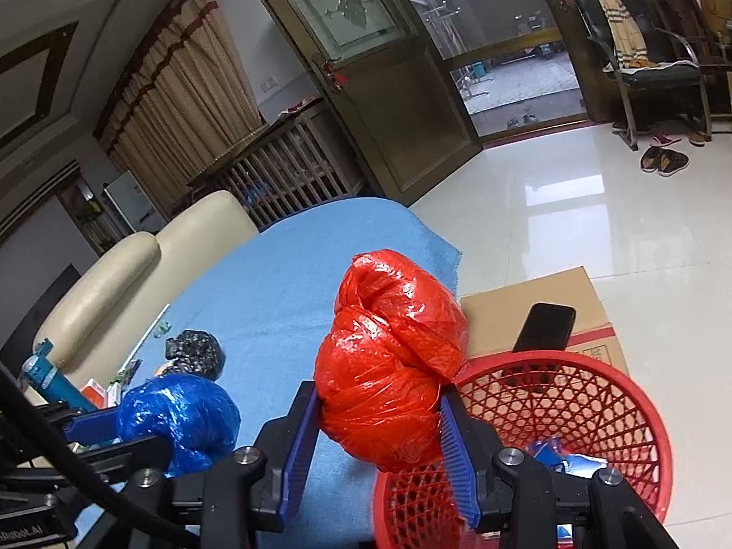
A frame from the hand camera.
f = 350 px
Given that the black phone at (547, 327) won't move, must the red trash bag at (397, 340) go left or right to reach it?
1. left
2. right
2
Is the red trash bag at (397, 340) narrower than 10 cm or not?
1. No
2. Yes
2
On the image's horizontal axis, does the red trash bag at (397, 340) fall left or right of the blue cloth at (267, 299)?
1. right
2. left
1
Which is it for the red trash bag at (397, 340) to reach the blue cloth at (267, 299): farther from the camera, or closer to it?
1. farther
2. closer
1
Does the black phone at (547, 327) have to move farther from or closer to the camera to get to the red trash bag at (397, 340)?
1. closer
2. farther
1
